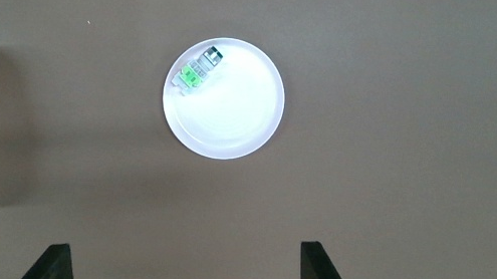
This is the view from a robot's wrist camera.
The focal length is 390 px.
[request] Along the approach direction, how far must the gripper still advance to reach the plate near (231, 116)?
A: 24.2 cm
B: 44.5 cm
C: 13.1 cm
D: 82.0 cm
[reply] B
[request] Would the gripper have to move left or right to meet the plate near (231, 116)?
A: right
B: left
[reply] A
